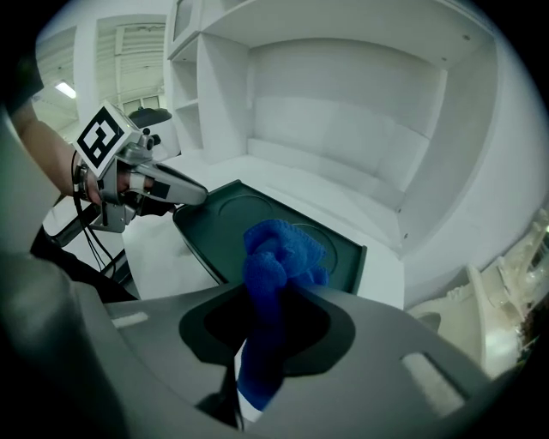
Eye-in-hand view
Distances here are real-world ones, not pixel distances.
Measure the straight-line distance from the point at column 368, row 158 to the point at column 168, row 281. Answer in a sentence. -> As the crow flies, the point at column 368, row 158 to the point at column 168, row 281 is 611mm.
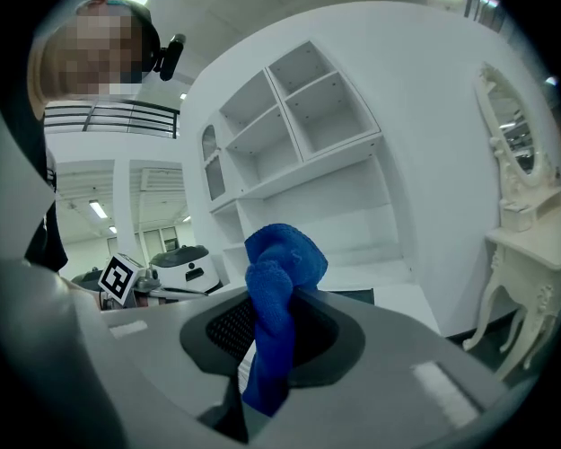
Measure the straight-line distance from the point at column 193, row 139 to the point at column 200, row 180. Answer in a sentence. -> As the crow flies, the point at column 193, row 139 to the point at column 200, row 180 is 642mm.
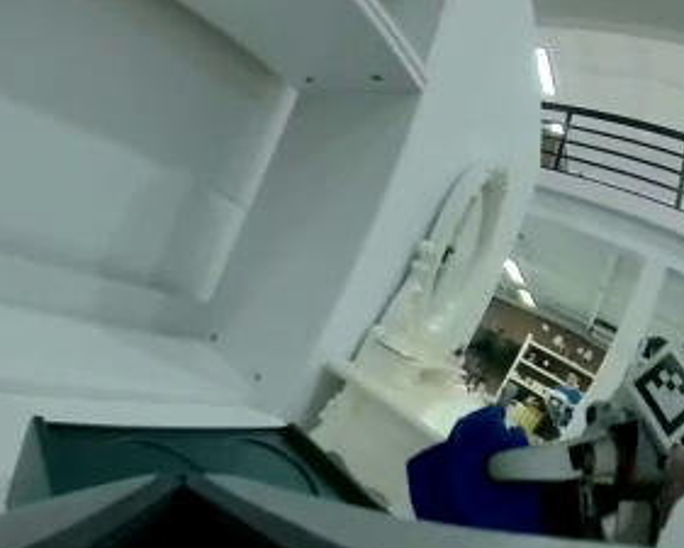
Measure the straight-line distance from the point at column 222, row 188 to the point at column 312, row 32. Answer in a sentence. -> As the crow flies, the point at column 222, row 188 to the point at column 312, row 32 is 291mm.
